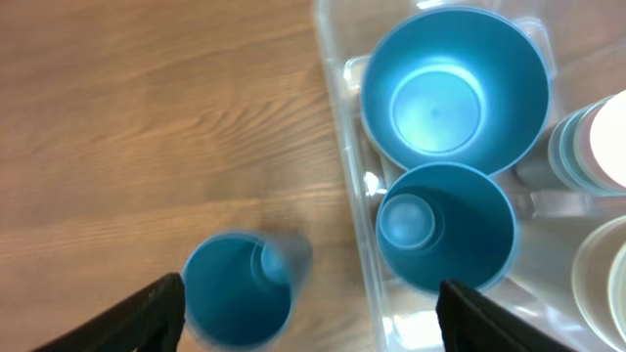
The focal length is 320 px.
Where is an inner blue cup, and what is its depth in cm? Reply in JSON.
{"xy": [445, 228], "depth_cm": 34.8}
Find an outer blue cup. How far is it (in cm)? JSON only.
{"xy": [237, 287], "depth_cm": 33.2}
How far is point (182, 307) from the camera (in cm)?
9.6
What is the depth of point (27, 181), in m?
0.472
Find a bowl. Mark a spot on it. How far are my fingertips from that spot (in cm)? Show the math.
Where the fingertips would meet: pixel (310, 289), depth: about 9.5 cm
Bowl: pixel (455, 87), depth: about 35.6 cm
Forward = object depth - fingertip depth = 35.6 - 9.5 = 26.1 cm
Right of the fingertips: about 16.0 cm
Down from the fingertips: about -13.5 cm
Distance = sqrt(forward^2 + right^2 + down^2) = sqrt(26.1^2 + 16.0^2 + (-13.5)^2) = 33.5 cm
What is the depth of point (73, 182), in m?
0.460
